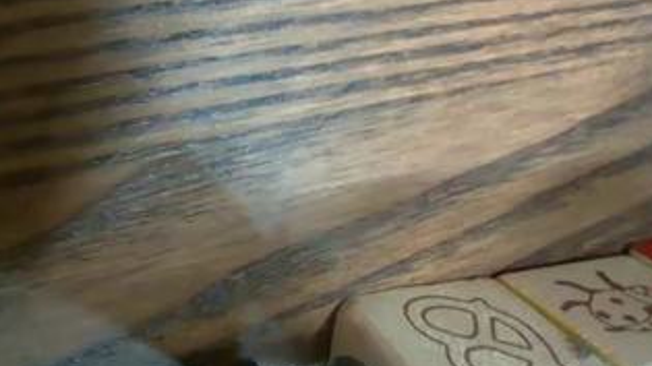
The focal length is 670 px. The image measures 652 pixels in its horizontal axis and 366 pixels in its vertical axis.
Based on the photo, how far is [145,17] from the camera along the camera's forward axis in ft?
0.24

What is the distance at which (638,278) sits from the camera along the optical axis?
0.12 m

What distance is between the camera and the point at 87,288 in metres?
0.08

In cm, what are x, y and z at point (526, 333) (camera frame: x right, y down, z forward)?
(2.9, 2.2, 10.0)

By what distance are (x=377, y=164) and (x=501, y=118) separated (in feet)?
0.07

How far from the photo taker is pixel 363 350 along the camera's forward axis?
3.84 inches

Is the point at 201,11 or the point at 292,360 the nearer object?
the point at 201,11

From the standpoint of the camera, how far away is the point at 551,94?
4.13 inches

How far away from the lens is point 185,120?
0.262 feet

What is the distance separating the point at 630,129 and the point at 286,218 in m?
0.06

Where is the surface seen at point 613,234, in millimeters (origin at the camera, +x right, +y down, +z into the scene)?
(52, 9, 126)

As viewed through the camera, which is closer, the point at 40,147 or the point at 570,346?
the point at 40,147

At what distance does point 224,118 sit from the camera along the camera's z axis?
82 mm

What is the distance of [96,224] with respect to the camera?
0.08 meters

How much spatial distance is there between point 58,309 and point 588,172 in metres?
0.09

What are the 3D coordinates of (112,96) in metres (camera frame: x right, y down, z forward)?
(-0.024, -0.010, 0.075)

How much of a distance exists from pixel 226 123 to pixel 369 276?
0.04 m

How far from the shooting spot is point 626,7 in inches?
4.12

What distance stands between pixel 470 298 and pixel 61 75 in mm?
69

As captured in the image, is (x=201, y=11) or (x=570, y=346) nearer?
(x=201, y=11)
